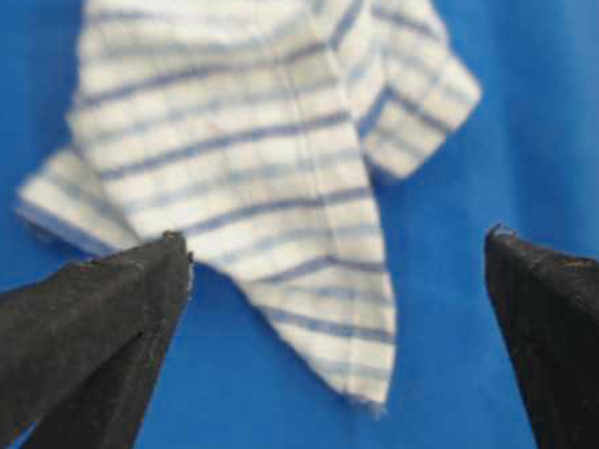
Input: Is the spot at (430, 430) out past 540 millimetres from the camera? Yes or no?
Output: no
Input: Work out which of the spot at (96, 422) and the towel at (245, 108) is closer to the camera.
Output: the spot at (96, 422)
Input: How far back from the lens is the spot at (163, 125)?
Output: 335 millimetres
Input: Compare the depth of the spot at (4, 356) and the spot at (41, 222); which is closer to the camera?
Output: the spot at (4, 356)
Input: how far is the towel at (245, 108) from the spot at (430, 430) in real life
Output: 149 millimetres
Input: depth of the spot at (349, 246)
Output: 332 millimetres
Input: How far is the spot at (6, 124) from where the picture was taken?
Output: 375 millimetres
